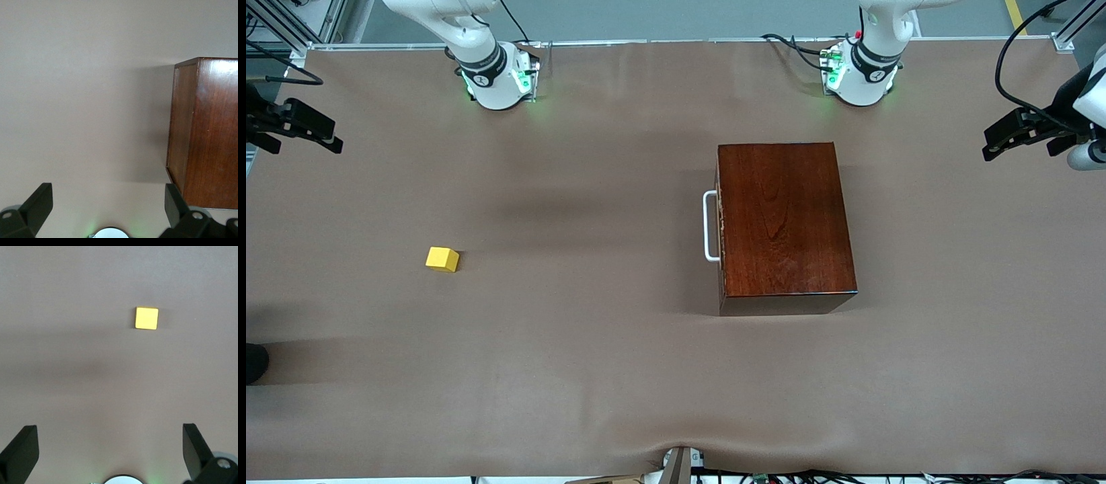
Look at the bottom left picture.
Where does the yellow block at pixel (146, 318) sit laterally compared with the fingertips?
(A) right by 61 mm
(B) left by 61 mm
-> A
What vertical jog, in the tool frame, puts the fingertips in line with the yellow block at pixel (146, 318)?
(A) down by 59 mm
(B) up by 59 mm
-> B
